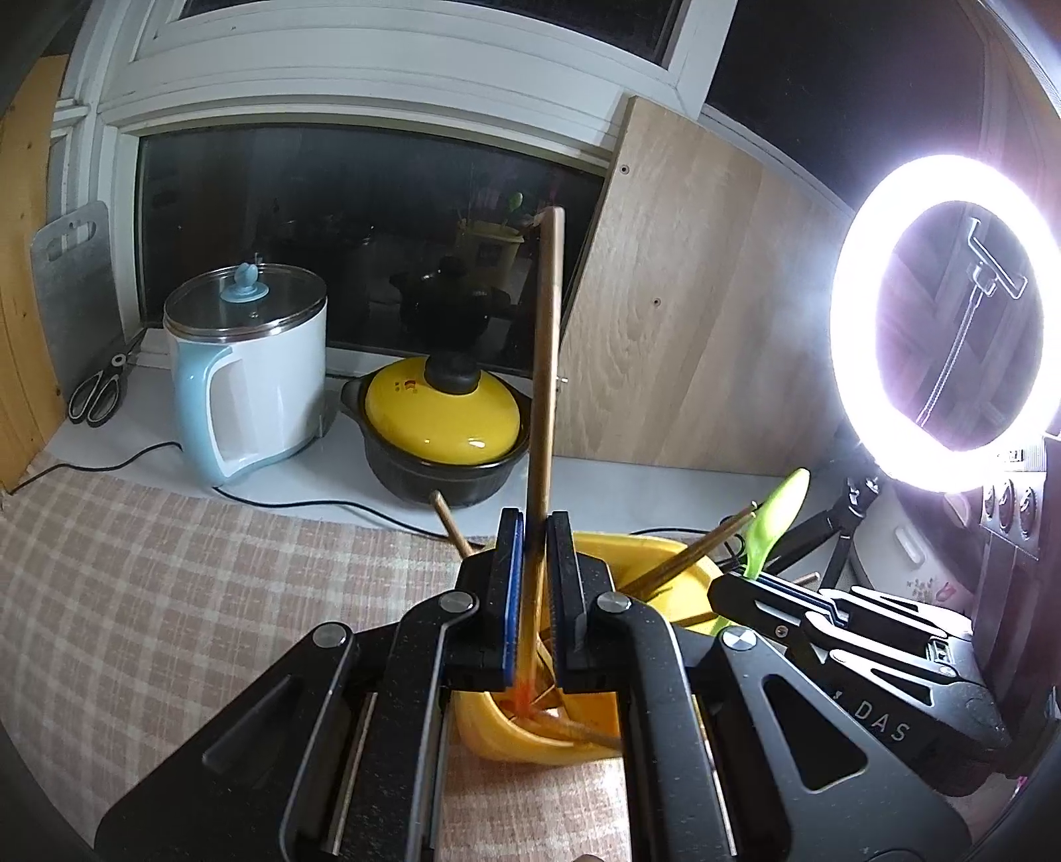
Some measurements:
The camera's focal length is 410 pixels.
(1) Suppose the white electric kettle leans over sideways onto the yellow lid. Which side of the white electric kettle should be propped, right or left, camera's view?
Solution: right
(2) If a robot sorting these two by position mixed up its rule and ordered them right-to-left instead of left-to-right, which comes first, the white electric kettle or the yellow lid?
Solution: the yellow lid
